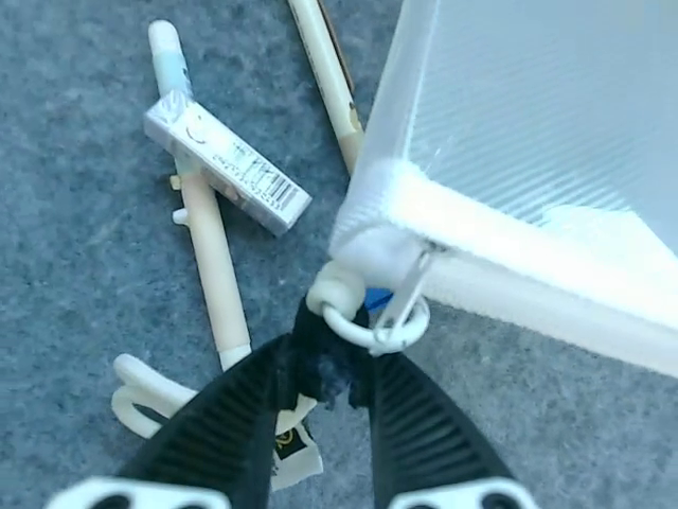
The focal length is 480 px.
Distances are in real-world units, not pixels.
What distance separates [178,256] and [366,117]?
0.292ft

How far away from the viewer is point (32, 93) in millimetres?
184

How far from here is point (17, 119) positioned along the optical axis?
18.3cm

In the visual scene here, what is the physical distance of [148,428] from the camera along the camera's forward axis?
167mm

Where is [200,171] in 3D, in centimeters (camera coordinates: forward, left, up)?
(16.8, 5.3, 2.9)

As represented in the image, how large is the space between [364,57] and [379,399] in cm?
14.0

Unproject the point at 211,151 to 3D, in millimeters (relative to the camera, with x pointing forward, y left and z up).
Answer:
(162, 48, 35)

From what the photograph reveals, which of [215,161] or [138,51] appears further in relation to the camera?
[138,51]

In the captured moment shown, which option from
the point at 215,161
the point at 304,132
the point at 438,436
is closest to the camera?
the point at 438,436

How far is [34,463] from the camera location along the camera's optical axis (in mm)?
166

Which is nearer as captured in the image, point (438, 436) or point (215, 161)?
point (438, 436)

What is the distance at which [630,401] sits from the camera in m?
0.175

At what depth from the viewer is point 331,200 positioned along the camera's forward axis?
0.181m

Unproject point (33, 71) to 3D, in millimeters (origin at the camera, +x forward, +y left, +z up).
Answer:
(185, 124, 71)

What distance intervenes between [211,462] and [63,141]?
153mm

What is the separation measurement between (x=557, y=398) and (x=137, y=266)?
0.162m

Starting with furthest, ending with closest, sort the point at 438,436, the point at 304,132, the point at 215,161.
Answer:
the point at 304,132 > the point at 215,161 > the point at 438,436

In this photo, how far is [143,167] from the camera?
0.182m

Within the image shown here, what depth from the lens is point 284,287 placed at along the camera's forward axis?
17.8cm

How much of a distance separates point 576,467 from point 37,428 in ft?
0.630

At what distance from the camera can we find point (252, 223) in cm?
18.1

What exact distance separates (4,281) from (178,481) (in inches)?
5.54
